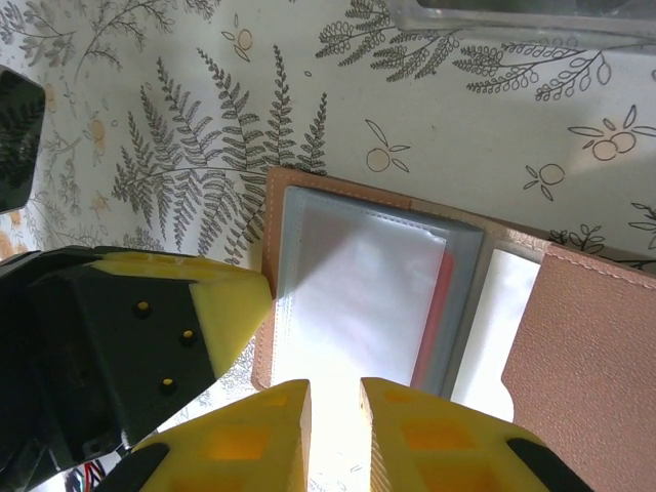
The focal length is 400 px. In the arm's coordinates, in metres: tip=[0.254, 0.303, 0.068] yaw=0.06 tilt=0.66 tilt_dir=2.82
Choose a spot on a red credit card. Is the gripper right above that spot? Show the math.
Red credit card: pixel (440, 308)
Going straight down, the gripper lands at: (410, 335)
Gap right in the picture: about 0.009 m
Gap up in the picture: about 0.011 m
Picture right, in the arm's axes = (cos(yaw), sin(yaw)) = (cos(0.06), sin(0.06)) = (0.998, 0.060)
Picture up, in the arm's axes = (-sin(yaw), cos(yaw)) = (-0.060, 0.998)
Move = gap right * picture right + gap up * picture up = 0.009 * (0.998, 0.060) + 0.011 * (-0.060, 0.998) = (0.008, 0.012) m
New position = tip + move = (0.254, 0.303) + (0.008, 0.012) = (0.262, 0.315) m
Length of the move = sqrt(0.008^2 + 0.012^2) = 0.014 m
Lined up (within 0.02 m)? 0.014 < 0.02, so yes
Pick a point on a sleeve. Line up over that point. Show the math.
Sleeve: pixel (359, 297)
Going straight down, the gripper lands at: (410, 335)
Gap right in the picture: about -0.019 m
Gap up in the picture: about 0.009 m
Picture right, in the arm's axes = (cos(yaw), sin(yaw)) = (cos(0.06), sin(0.06)) = (0.998, 0.060)
Picture up, in the arm's axes = (-sin(yaw), cos(yaw)) = (-0.060, 0.998)
Move = gap right * picture right + gap up * picture up = -0.019 * (0.998, 0.060) + 0.009 * (-0.060, 0.998) = (-0.020, 0.008) m
New position = tip + move = (0.254, 0.303) + (-0.020, 0.008) = (0.234, 0.311) m
Length of the move = sqrt((-0.020)^2 + 0.008^2) = 0.022 m
Lined up before the move (within 0.02 m)? 0.022 >= 0.02, so no
